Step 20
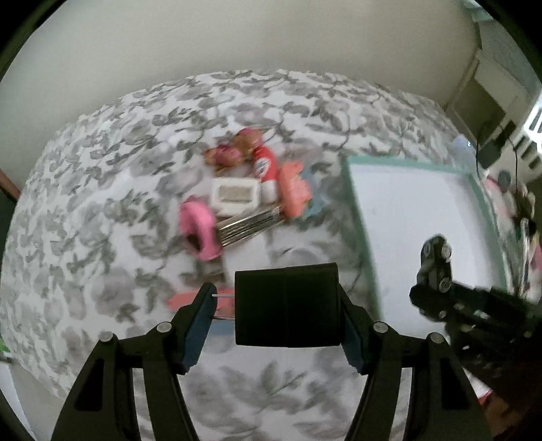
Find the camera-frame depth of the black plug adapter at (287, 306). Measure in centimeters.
9.1
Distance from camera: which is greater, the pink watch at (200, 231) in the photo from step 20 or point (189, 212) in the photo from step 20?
point (189, 212) in the photo from step 20
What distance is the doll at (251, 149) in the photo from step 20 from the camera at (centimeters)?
23.8
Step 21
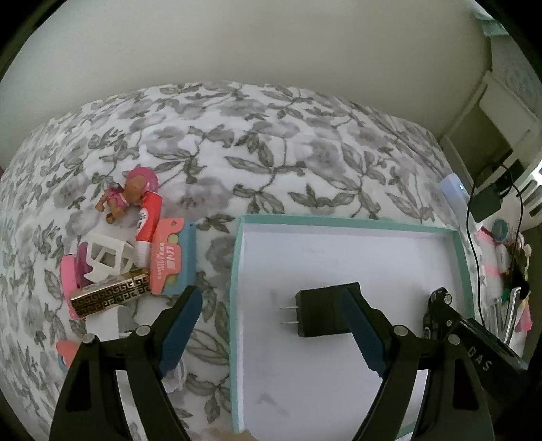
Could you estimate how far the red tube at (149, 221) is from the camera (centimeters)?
17.4
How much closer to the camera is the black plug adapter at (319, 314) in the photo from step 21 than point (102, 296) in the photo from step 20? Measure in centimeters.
3.9
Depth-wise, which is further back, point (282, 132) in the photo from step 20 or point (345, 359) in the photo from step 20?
point (282, 132) in the photo from step 20
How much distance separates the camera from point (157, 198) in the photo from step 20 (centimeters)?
23.7
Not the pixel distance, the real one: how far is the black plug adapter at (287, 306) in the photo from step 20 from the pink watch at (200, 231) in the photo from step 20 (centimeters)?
11.5
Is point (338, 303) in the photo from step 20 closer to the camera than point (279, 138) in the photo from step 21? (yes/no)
yes
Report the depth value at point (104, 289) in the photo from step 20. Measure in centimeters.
19.0
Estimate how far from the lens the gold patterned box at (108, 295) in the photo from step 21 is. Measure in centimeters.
12.8
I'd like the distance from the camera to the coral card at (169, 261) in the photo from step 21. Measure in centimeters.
16.0
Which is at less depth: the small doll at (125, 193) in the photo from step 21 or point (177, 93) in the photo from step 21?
small doll at (125, 193) in the photo from step 21
